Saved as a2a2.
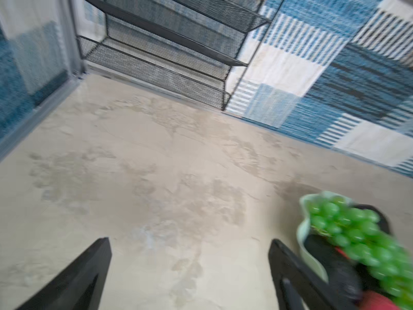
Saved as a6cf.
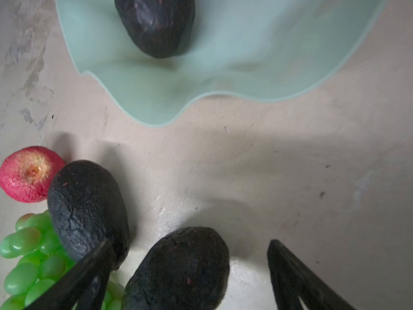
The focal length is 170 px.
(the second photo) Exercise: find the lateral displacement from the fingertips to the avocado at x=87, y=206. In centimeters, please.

Measured left/right from the fingertips, the avocado at x=87, y=206 sits 7.7 centimetres left.

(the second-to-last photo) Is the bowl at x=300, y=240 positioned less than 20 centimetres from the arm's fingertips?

Nope

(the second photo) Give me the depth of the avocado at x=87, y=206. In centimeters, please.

The avocado at x=87, y=206 has a depth from the camera of 13.3 centimetres.

